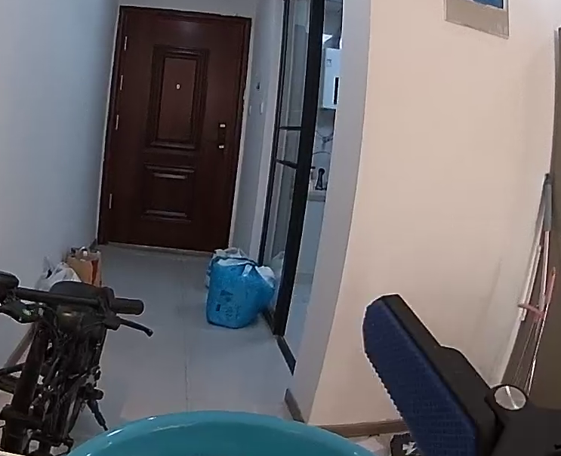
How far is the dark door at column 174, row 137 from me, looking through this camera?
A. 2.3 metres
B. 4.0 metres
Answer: B
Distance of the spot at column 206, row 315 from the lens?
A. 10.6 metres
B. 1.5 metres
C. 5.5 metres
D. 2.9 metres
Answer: D
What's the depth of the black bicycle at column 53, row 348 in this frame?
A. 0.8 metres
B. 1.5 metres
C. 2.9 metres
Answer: A
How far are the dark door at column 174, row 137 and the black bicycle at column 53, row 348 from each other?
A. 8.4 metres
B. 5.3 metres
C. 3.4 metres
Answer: C
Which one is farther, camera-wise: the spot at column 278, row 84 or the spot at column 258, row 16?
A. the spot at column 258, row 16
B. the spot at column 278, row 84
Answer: A
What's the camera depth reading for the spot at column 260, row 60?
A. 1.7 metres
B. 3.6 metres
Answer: B
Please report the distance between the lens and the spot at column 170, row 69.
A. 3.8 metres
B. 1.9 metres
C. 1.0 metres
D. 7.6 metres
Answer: A
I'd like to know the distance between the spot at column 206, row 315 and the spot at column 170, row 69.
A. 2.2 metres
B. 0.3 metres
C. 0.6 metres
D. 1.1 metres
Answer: A
